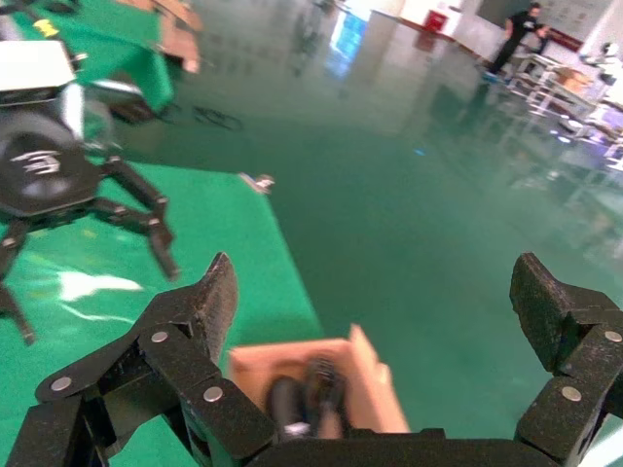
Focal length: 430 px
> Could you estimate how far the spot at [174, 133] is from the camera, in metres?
Approximately 2.674m.
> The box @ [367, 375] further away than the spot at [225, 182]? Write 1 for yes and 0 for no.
0
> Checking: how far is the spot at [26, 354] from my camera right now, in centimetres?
Approximately 54.3cm.
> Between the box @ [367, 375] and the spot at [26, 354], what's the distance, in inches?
Approximately 17.1in.
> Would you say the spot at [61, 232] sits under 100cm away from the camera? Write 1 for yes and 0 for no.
1
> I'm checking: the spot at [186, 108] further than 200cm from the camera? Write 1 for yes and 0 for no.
1
